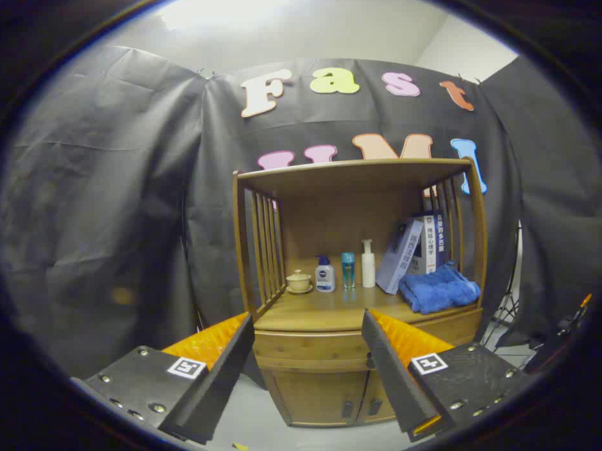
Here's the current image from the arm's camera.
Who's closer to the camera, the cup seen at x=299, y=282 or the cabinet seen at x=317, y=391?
The cabinet.

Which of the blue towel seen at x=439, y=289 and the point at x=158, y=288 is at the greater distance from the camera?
The point at x=158, y=288.

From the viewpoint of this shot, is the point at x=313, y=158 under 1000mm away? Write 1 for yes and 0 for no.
1

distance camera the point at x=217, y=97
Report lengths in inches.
30.5in.

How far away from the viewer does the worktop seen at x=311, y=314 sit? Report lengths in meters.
0.463m.

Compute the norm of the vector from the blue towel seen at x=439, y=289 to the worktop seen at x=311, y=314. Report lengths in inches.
12.1in.

